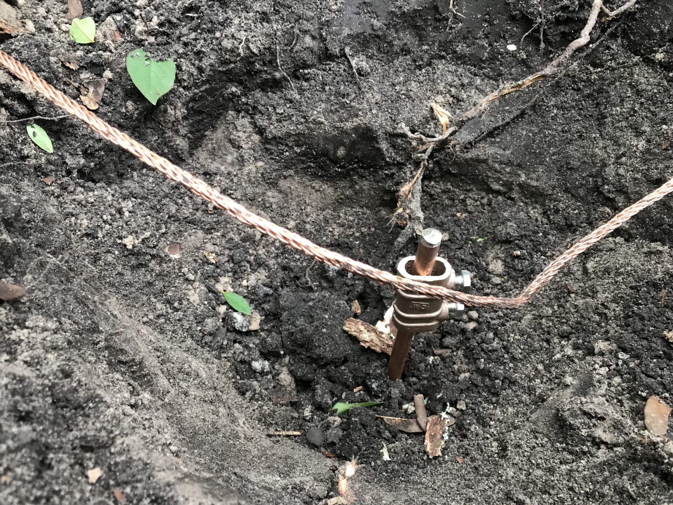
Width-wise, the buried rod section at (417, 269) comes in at 0.015 meters.
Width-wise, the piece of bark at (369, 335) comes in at 0.022 meters.
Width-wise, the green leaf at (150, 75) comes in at 0.052 meters.
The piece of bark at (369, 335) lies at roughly 0.504 meters from the camera.
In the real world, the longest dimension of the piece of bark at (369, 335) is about 0.053 meters.
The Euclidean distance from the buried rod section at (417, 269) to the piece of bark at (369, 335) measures 0.139 meters.
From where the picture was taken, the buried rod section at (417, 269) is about 0.386 meters away.
